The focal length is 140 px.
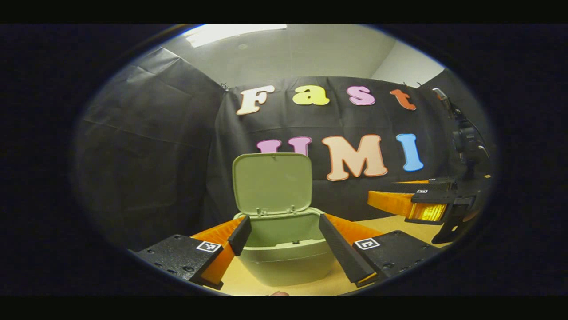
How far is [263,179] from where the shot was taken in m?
0.33

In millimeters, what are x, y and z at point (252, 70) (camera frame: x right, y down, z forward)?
(-463, -1499, 1597)

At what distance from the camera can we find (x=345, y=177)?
660 mm

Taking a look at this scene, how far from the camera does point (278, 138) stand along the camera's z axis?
77.4 cm

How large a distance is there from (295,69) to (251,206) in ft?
7.02

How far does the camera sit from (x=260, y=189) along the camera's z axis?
0.33 m

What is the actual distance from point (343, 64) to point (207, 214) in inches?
98.64

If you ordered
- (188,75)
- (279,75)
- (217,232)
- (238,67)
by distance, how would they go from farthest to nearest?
(279,75)
(238,67)
(188,75)
(217,232)

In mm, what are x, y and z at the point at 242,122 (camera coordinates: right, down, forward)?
(-274, -287, 853)

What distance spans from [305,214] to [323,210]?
0.44 metres

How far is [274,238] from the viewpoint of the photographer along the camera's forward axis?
332mm

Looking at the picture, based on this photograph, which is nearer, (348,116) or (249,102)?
(348,116)

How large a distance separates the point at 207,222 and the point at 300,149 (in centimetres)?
81.5

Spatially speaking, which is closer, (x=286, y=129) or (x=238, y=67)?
(x=286, y=129)

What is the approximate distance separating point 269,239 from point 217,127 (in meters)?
0.87

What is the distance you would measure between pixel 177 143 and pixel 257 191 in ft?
1.96

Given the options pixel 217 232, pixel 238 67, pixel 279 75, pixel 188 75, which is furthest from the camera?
pixel 279 75

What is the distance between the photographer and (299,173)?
1.120 feet

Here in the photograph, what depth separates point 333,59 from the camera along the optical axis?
1364 mm

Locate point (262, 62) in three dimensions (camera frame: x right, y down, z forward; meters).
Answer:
(-0.308, -1.565, 1.477)

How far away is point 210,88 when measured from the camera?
796 millimetres

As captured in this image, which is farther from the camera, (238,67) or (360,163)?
(238,67)

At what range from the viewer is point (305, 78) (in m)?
0.84
